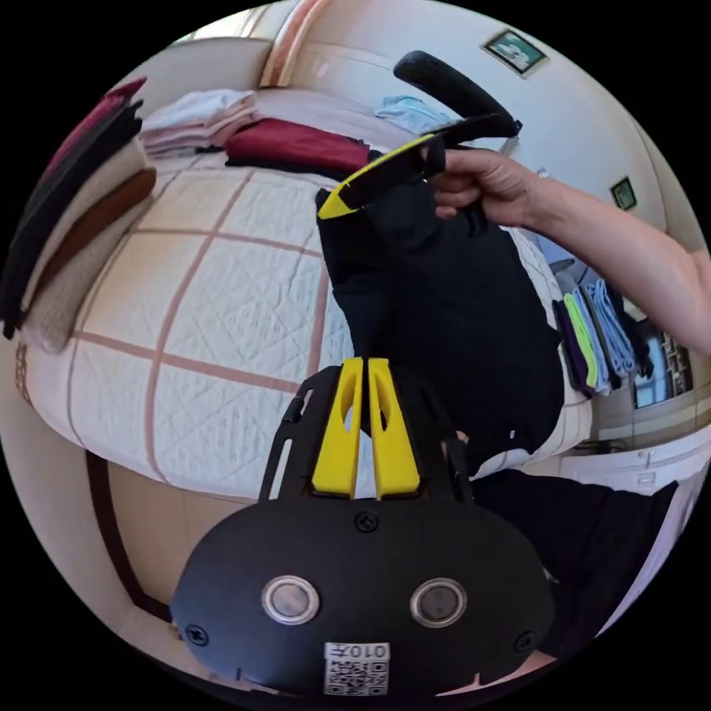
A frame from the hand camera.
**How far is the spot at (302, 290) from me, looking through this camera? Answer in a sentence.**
The z-distance from the camera to the spot at (302, 290) is 11.3 in.

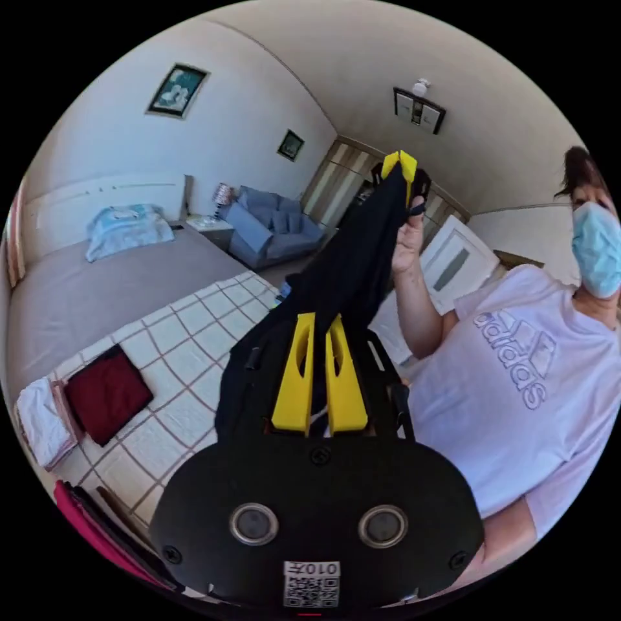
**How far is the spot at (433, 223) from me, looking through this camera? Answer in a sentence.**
The z-distance from the camera to the spot at (433, 223) is 139.0 in.

